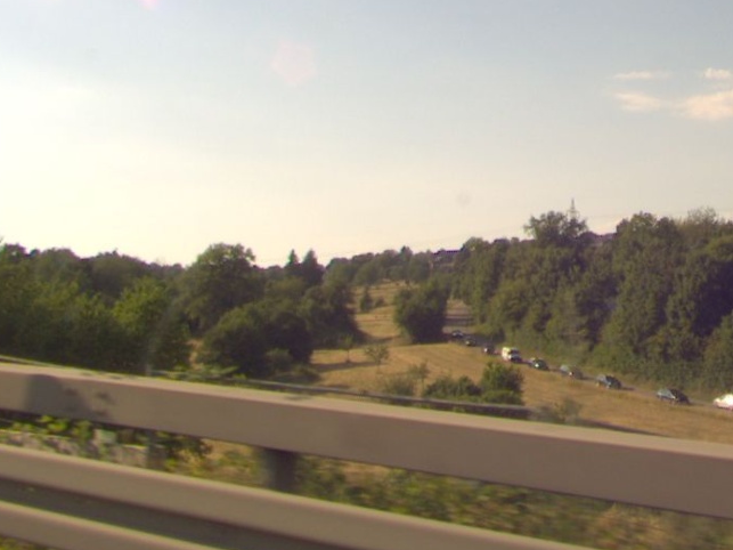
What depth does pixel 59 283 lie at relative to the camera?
6622 cm

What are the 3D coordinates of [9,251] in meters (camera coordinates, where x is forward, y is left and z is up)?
(64.05, 18.38, 1.35)

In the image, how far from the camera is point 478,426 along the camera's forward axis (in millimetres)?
67582

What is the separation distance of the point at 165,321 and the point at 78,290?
9826mm

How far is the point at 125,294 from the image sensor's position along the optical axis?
61405 millimetres

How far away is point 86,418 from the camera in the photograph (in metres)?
56.8

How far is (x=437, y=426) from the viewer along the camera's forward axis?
2698 inches

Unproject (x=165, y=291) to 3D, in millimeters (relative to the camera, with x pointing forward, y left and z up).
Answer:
(60601, 9894, -670)

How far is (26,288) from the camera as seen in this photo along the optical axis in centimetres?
6377

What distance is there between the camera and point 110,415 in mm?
56681

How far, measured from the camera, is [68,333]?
6157 cm

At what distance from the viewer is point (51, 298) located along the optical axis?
6581 cm

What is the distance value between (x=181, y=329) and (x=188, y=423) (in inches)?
189

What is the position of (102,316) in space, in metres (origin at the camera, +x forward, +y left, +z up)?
(58.22, 12.46, -1.80)
